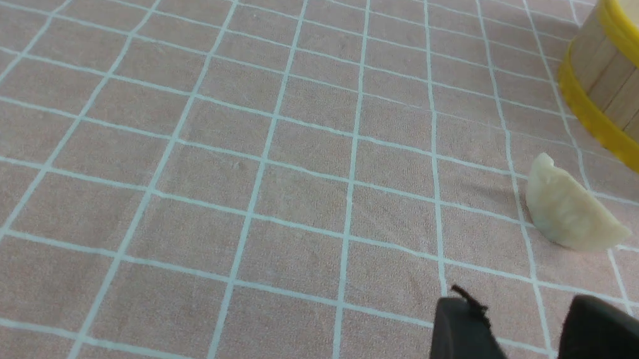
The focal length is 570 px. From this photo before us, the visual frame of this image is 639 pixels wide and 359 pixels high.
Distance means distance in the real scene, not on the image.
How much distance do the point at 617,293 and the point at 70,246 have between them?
0.278m

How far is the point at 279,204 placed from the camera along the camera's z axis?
0.967 ft

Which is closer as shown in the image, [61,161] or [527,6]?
[61,161]

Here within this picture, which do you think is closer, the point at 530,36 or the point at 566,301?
the point at 566,301

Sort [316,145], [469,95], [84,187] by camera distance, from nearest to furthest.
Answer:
[84,187] → [316,145] → [469,95]

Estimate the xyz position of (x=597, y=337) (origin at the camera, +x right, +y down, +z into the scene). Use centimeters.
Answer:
(4.9, 2.8, 10.3)

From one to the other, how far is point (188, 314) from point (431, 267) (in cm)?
12.4

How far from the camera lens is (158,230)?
26.3cm

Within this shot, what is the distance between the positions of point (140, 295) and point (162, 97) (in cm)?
14.0

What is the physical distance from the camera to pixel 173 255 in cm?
25.5

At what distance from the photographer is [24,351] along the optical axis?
0.207 metres

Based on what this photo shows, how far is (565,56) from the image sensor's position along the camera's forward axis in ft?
1.483

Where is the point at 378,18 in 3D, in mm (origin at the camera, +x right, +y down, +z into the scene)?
(49, -133, 479)

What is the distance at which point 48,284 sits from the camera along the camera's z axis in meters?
0.229

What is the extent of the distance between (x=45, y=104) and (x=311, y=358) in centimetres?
19.7

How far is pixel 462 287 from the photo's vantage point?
0.285 metres

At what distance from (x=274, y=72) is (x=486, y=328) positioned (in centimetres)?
30.6

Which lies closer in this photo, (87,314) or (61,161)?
(87,314)

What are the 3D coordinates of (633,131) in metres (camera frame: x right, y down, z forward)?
(0.198, -0.030, 0.370)

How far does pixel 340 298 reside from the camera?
0.261m

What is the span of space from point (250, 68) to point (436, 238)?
0.555 ft

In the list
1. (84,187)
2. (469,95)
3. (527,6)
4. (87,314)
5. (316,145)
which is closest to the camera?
(87,314)

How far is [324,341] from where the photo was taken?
24.2 centimetres
